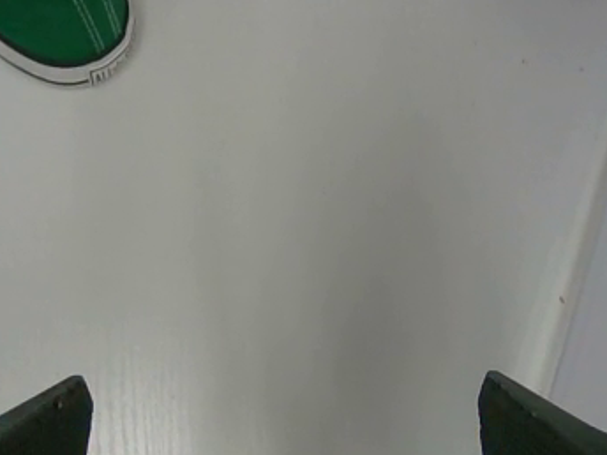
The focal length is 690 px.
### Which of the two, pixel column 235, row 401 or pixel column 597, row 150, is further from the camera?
Pixel column 597, row 150.

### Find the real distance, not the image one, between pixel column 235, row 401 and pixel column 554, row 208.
203 mm.

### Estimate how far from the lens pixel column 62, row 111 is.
365 mm.

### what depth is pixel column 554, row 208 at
386 mm.

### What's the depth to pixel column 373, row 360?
354 mm.

